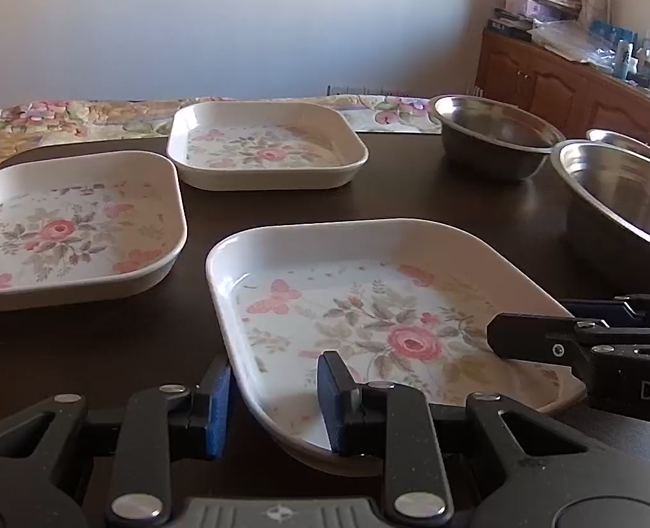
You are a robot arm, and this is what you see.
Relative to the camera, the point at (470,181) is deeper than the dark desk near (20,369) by 0.205 m.
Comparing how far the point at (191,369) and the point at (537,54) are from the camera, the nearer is the point at (191,369).
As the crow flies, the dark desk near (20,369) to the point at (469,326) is 0.199 m.
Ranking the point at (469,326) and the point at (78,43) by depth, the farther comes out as the point at (78,43).
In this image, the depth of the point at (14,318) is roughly 0.199 m.
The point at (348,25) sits 1.921 m from the camera.
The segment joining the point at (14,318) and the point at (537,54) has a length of 2.046 m.
